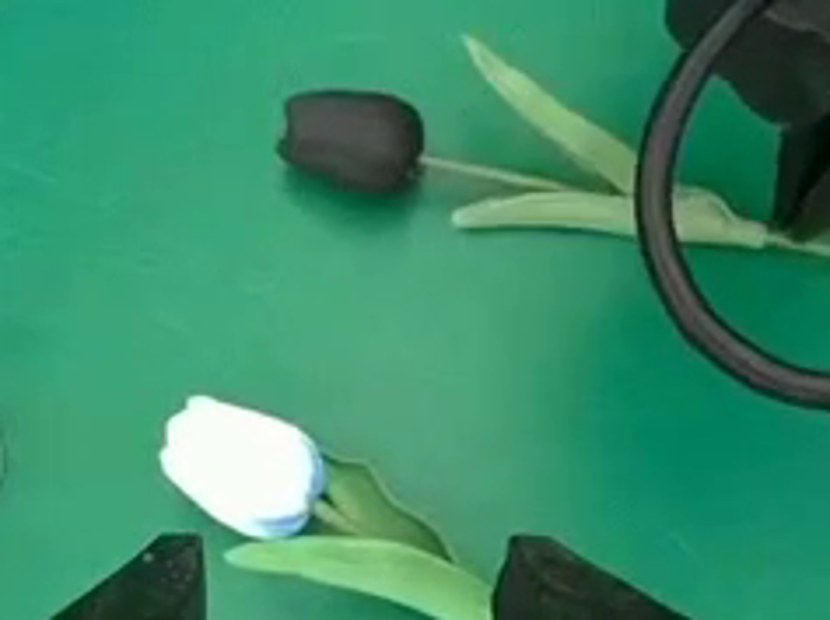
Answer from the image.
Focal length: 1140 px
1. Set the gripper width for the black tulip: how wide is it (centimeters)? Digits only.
4.7
